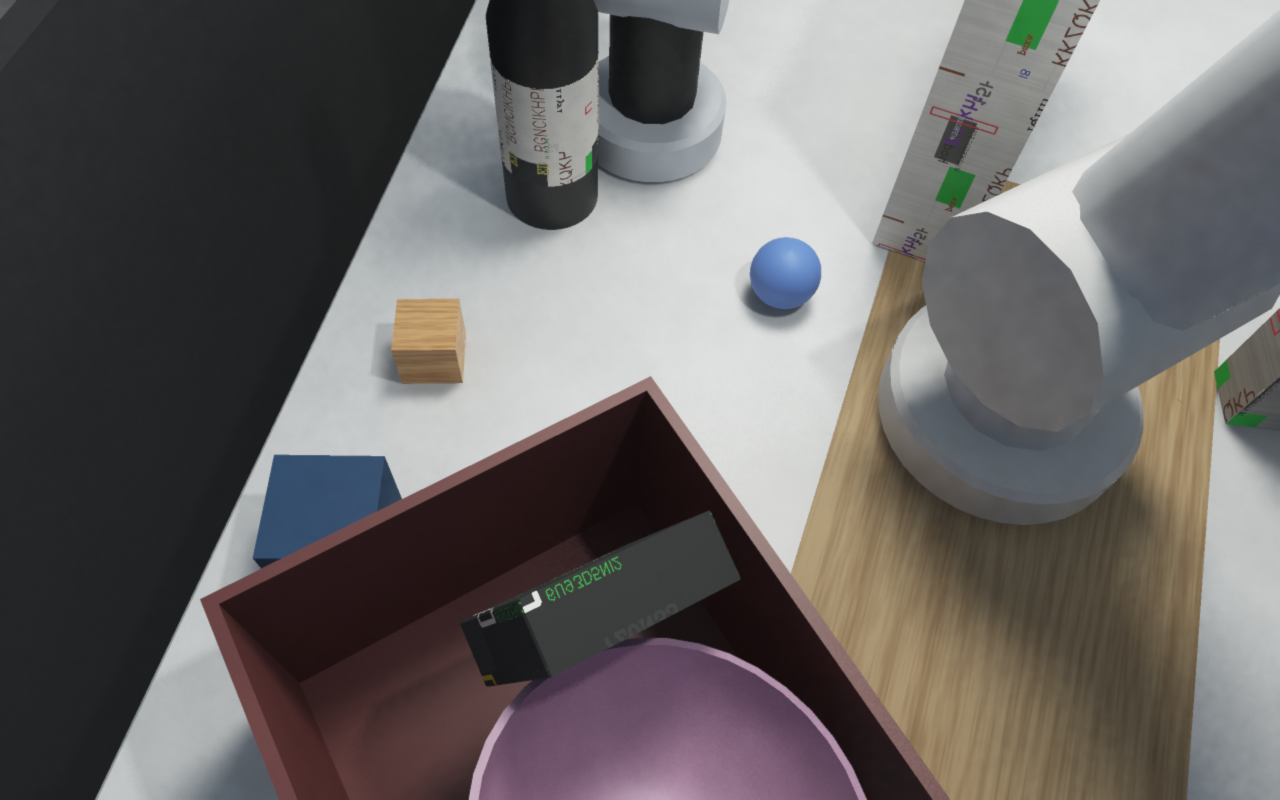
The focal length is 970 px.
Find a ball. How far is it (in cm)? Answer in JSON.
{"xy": [785, 272], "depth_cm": 56.2}
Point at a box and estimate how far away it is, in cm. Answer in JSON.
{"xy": [599, 603], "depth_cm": 33.0}
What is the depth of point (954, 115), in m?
0.521
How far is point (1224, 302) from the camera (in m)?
0.375
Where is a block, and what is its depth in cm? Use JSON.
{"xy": [429, 341], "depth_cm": 53.3}
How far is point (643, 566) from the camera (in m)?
0.340
